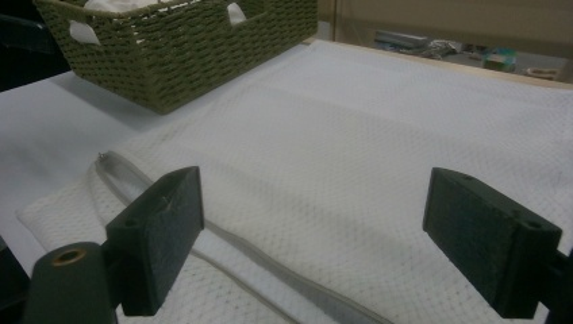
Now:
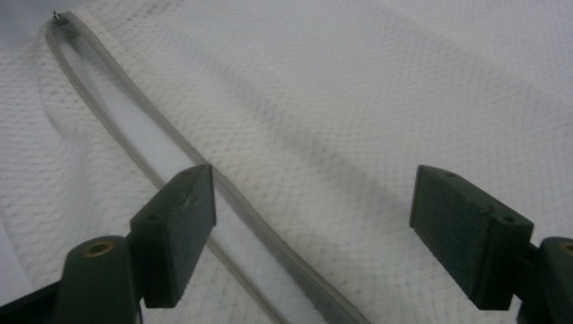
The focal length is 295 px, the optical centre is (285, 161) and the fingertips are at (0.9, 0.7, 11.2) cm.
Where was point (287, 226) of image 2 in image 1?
[292, 260]
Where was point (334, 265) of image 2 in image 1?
[340, 281]
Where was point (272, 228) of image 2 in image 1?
[282, 265]
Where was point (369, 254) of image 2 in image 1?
[374, 274]
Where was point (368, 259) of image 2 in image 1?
[373, 277]
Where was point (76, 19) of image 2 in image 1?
[116, 154]
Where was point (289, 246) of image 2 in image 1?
[298, 274]
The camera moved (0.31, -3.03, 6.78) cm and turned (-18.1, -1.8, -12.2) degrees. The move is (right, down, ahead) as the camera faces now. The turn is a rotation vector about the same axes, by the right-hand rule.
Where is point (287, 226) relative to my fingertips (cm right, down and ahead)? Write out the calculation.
Same point in image 1: (292, 260)
Lens distortion: small
With the camera's turn undone = (292, 260) rotated by (18.1, 1.8, 12.2) degrees = (290, 164)
Parallax in y = 164 − 226 = -62 px
Pixels from centre = 164 − 161 = 3 px
Depth = (focal length × move down − pixels from centre × move ahead) ÷ parallax = (295 × (-3.03) − 3 × 6.78) ÷ (-62) = (-893.85 − 20.34) ÷ (-62) = -914.19 ÷ (-62) = 14.7 cm
Right of the camera = (x − centre x) × depth ÷ focal length = (287 − 285) × 14.7 ÷ 295 = 0.1 cm
Down from the camera = (y − centre y) × depth ÷ focal length = (226 − 161) × 14.7 ÷ 295 = 3.2 cm
Offset = (right, down, depth) − fingertips = (0.1, 3.2, 14.7) − (0.9, 0.7, 11.2) = (-0.8, 2.5, 3.5) cm
Between the fingers? no
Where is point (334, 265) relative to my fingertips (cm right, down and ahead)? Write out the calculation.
Same point in image 1: (340, 281)
Lens distortion: small
With the camera's turn undone = (340, 281) rotated by (18.1, 1.8, 12.2) degrees = (330, 192)
Parallax in y = 192 − 265 = -73 px
Pixels from centre = 192 − 161 = 31 px
Depth = (focal length × move down − pixels from centre × move ahead) ÷ parallax = (295 × (-3.03) − 31 × 6.78) ÷ (-73) = (-893.85 − 210.18) ÷ (-73) = -1104.03 ÷ (-73) = 15.1 cm
Right of the camera = (x − centre x) × depth ÷ focal length = (334 − 285) × 15.1 ÷ 295 = 2.5 cm
Down from the camera = (y − centre y) × depth ÷ focal length = (265 − 161) × 15.1 ÷ 295 = 5.3 cm
Offset = (right, down, depth) − fingertips = (2.5, 5.3, 15.1) − (0.9, 0.7, 11.2) = (1.6, 4.6, 3.9) cm
Between the fingers? no
